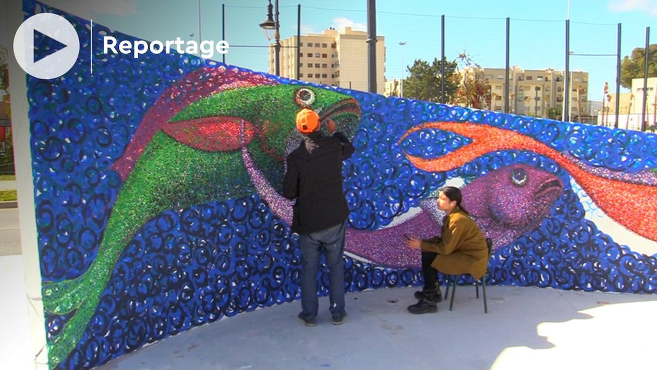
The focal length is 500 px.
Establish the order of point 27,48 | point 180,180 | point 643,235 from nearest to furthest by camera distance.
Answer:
point 27,48
point 180,180
point 643,235

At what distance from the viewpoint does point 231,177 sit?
155 inches

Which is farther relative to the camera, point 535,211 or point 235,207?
point 535,211

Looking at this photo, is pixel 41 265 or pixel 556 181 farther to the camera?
pixel 556 181

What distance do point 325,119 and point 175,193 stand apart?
148cm

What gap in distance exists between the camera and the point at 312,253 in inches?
155

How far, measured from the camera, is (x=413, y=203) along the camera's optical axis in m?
4.78

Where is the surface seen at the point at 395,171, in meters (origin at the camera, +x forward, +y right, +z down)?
(4.70, 0.63, -0.12)

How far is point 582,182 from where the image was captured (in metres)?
4.72

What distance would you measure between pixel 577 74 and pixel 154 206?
36.9m

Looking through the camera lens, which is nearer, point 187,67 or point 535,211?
point 187,67

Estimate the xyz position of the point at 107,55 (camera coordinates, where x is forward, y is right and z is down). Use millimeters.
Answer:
(3129, -1388, -812)

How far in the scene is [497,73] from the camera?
31547mm

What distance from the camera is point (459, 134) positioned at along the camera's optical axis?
476 cm

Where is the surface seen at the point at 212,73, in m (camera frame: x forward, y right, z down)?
(3.79, -0.88, -0.84)

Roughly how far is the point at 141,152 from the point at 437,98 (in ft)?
78.2

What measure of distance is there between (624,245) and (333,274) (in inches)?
112

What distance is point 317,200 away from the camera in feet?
12.5

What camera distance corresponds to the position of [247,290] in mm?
4164

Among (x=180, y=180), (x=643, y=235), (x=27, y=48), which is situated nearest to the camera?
(x=27, y=48)

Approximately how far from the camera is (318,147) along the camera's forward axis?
150 inches

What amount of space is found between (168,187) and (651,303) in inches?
166

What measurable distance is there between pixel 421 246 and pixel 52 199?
2740 mm
